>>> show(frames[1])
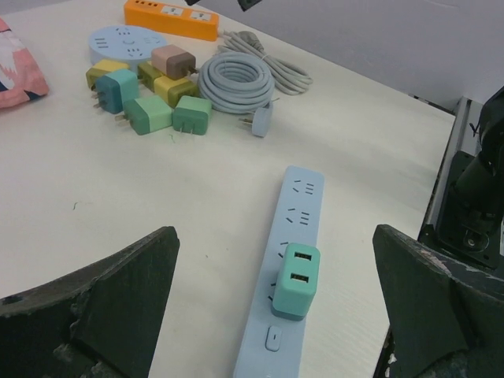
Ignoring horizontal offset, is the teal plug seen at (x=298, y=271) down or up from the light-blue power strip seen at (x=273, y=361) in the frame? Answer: up
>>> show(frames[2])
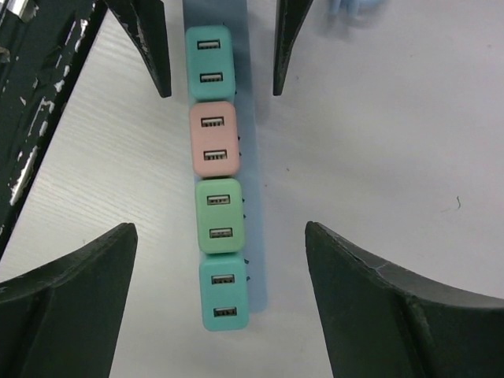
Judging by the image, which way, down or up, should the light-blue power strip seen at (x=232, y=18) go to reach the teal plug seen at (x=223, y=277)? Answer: down
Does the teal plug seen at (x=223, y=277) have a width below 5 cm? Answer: yes
